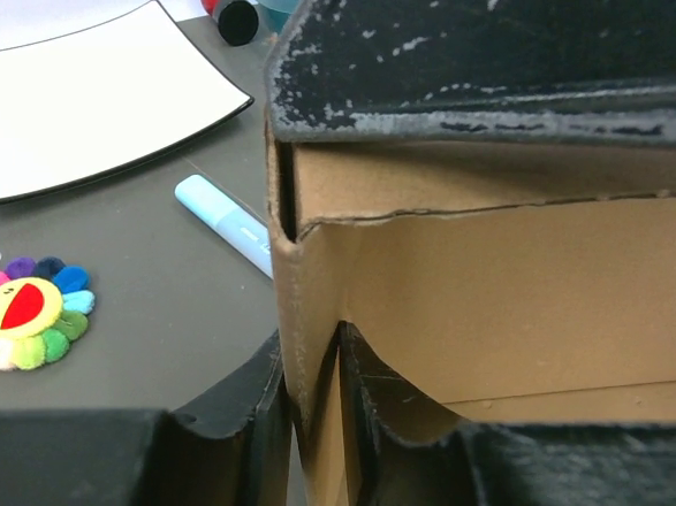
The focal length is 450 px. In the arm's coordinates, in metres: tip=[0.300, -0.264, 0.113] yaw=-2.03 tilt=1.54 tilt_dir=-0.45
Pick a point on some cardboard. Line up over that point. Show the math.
Cardboard: pixel (506, 273)
Where the gripper would land: (316, 434)
Offset right in the image ≈ 0.076 m
Offset up in the image ≈ 0.036 m
Image right, in the arm's axes = (cos(yaw), sin(yaw)) = (cos(-2.03), sin(-2.03)) = (-0.443, -0.896)
Image up, in the arm's axes = (-sin(yaw), cos(yaw)) = (0.896, -0.443)
Move = offset right · image right + offset up · image up = 0.076 · (-0.443, -0.896) + 0.036 · (0.896, -0.443) = (-0.001, -0.084) m
Goal = tip + move = (0.300, -0.264) + (-0.001, -0.084) = (0.299, -0.348) m
Length of the move = √((-0.001)² + (-0.084)²) = 0.084 m
Lined up before the move (within 0.02 m)? 0.084 ≥ 0.02, so no
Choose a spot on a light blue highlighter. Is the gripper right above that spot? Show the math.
Light blue highlighter: pixel (198, 194)
Where the gripper would land: (316, 434)
Offset right in the image ≈ -0.080 m
Offset up in the image ≈ 0.150 m
Image right, in the arm's axes = (cos(yaw), sin(yaw)) = (cos(-2.03), sin(-2.03)) = (-0.443, -0.896)
Image up, in the arm's axes = (-sin(yaw), cos(yaw)) = (0.896, -0.443)
Move = offset right · image right + offset up · image up = -0.080 · (-0.443, -0.896) + 0.150 · (0.896, -0.443) = (0.170, 0.005) m
Goal = tip + move = (0.300, -0.264) + (0.170, 0.005) = (0.470, -0.259) m
Length of the move = √(0.170² + 0.005²) = 0.170 m
Lined up (within 0.02 m)? 0.170 ≥ 0.02, so no
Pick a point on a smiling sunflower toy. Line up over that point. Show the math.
Smiling sunflower toy: pixel (24, 311)
Where the gripper would land: (316, 434)
Offset right in the image ≈ -0.162 m
Offset up in the image ≈ 0.058 m
Image right, in the arm's axes = (cos(yaw), sin(yaw)) = (cos(-2.03), sin(-2.03)) = (-0.443, -0.896)
Image up, in the arm's axes = (-sin(yaw), cos(yaw)) = (0.896, -0.443)
Move = offset right · image right + offset up · image up = -0.162 · (-0.443, -0.896) + 0.058 · (0.896, -0.443) = (0.124, 0.119) m
Goal = tip + move = (0.300, -0.264) + (0.124, 0.119) = (0.424, -0.145) m
Length of the move = √(0.124² + 0.119²) = 0.172 m
Lined up before the move (within 0.02 m)? 0.172 ≥ 0.02, so no
